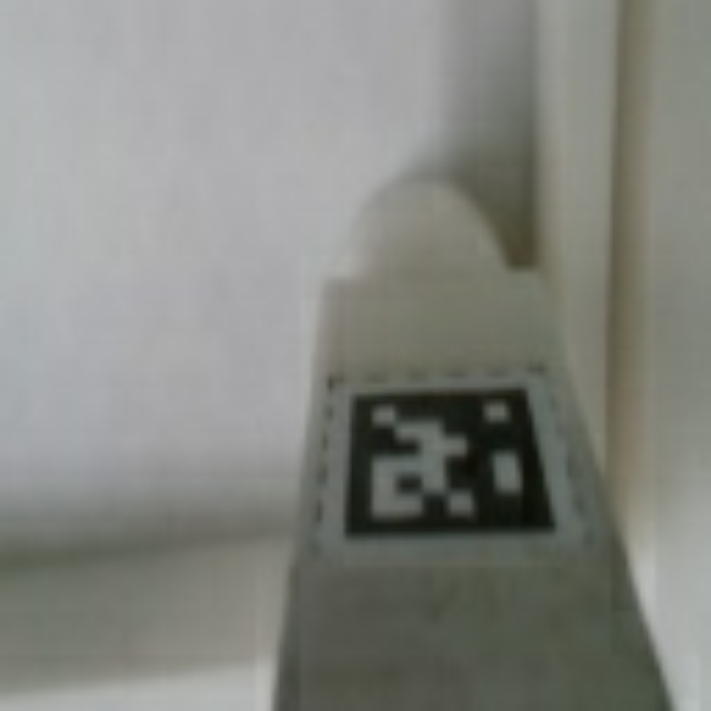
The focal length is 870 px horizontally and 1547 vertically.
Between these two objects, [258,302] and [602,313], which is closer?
[602,313]

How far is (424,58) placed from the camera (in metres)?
0.139

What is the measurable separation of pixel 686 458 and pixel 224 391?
74mm

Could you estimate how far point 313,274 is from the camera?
0.476ft

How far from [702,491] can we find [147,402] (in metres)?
0.089

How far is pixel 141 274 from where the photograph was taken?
145 millimetres

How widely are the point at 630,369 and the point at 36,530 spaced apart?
100mm

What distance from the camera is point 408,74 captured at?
5.48 inches

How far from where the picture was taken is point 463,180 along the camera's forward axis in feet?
0.467

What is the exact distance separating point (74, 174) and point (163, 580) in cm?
4.0

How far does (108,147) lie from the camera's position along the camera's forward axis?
0.463 ft

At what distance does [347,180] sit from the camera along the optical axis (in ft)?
0.466

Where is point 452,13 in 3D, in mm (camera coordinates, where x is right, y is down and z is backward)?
(15, -30, -137)

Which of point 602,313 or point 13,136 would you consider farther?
point 13,136

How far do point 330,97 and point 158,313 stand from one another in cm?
3.5

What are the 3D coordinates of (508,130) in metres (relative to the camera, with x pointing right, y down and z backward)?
(0.025, -0.020, -0.141)

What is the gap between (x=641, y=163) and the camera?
11.6 centimetres

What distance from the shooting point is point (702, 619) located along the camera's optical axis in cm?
12.9

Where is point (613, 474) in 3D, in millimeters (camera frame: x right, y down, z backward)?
(38, 10, -126)

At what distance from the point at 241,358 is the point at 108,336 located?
2.2cm
